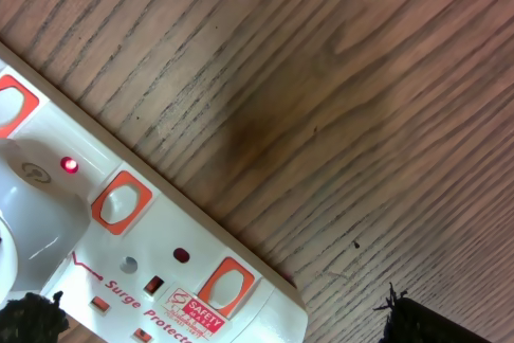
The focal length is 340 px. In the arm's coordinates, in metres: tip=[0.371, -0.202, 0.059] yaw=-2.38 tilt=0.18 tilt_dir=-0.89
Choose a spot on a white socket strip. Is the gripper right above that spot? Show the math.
White socket strip: pixel (171, 291)
Where the gripper would land: (222, 245)
Error right in the image: about -0.020 m
Error up in the image: about -0.018 m
Image right, in the arm's axes = (cos(yaw), sin(yaw)) = (cos(-2.38), sin(-2.38)) = (-0.724, -0.690)
Image up, in the arm's axes = (-sin(yaw), cos(yaw)) = (0.690, -0.724)
Move = error right * image right + error up * image up = -0.020 * (-0.724, -0.690) + (-0.018) * (0.690, -0.724) = (0.002, 0.027) m
Goal = tip + move = (0.371, -0.202) + (0.002, 0.027) = (0.373, -0.175) m
Distance to move = sqrt(0.002^2 + 0.027^2) = 0.027 m
Lined up (within 0.02 m)? 0.027 >= 0.02, so no
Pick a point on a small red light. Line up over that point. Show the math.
Small red light: pixel (69, 163)
Where the gripper would land: (222, 245)
Error right in the image: about -0.058 m
Error up in the image: about 0.035 m
Image right, in the arm's axes = (cos(yaw), sin(yaw)) = (cos(-2.38), sin(-2.38)) = (-0.724, -0.690)
Image up, in the arm's axes = (-sin(yaw), cos(yaw)) = (0.690, -0.724)
Move = error right * image right + error up * image up = -0.058 * (-0.724, -0.690) + 0.035 * (0.690, -0.724) = (0.066, 0.015) m
Goal = tip + move = (0.371, -0.202) + (0.066, 0.015) = (0.437, -0.187) m
Distance to move = sqrt(0.066^2 + 0.015^2) = 0.068 m
Already lined up (within 0.02 m)? 0.068 >= 0.02, so no
